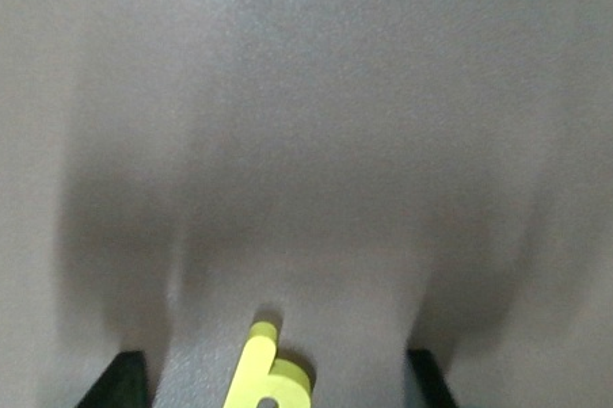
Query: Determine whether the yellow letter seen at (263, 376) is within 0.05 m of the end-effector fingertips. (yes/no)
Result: Yes
